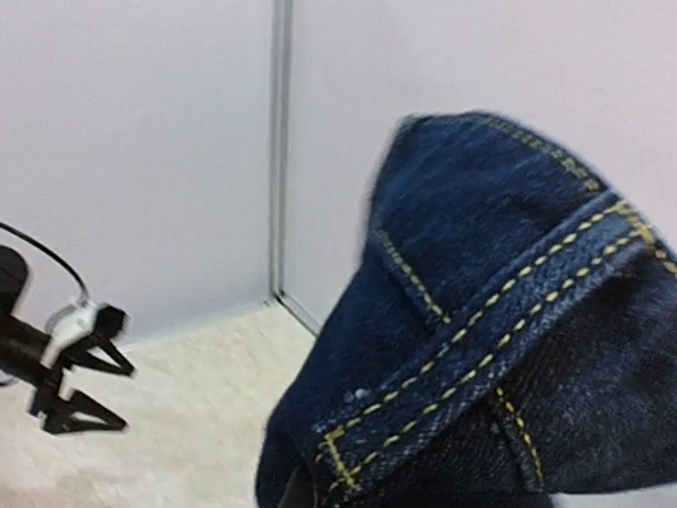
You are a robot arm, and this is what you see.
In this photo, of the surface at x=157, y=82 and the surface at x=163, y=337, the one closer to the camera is the surface at x=157, y=82.
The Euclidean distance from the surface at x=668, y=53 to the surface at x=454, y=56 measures 0.273 m.
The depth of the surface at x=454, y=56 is 0.594 m.
